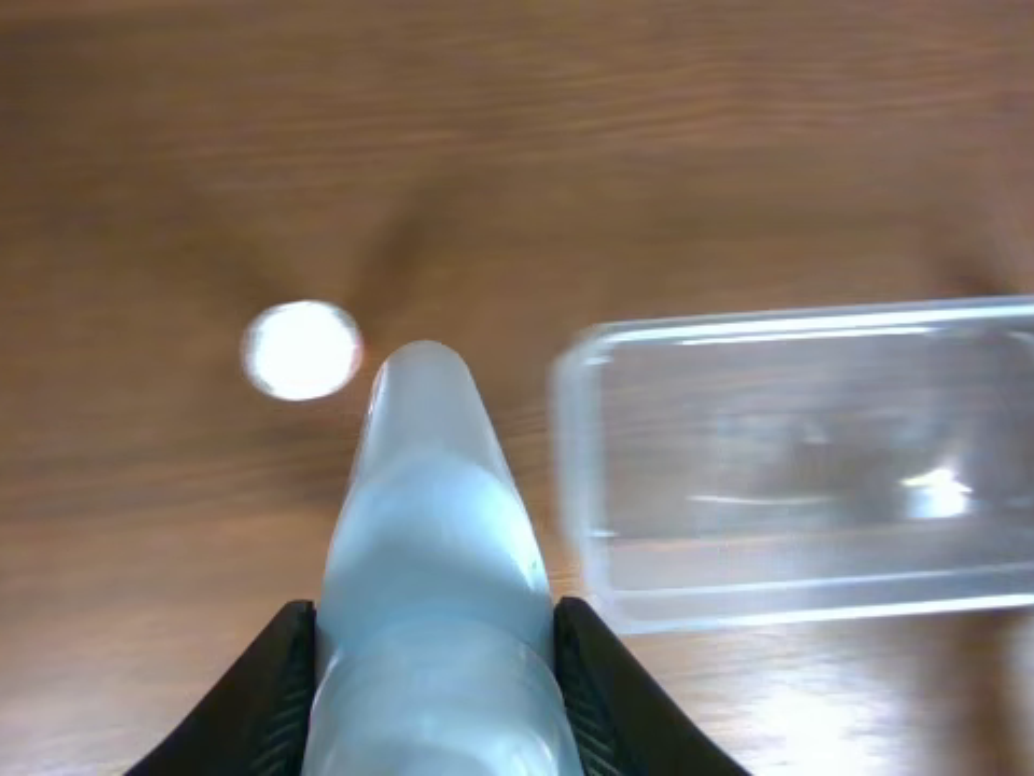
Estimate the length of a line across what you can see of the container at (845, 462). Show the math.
Actual span ≈ 17.7 cm
Edge pixels: (838, 310), (858, 615)
Apparent span = √((858 - 838)² + (615 - 310)²) = 306 px
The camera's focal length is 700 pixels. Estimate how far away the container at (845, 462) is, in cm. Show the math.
Depth = focal length · actual span / apparent span = 700 · 17.7 / 306 = 40.5 cm
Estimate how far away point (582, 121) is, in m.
0.38
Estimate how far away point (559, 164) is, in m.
0.38
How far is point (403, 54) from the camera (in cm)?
37.9
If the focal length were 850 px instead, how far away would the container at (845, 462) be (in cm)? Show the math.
Depth = focal length · actual span / apparent span = 850 · 17.7 / 306 = 49.2 cm
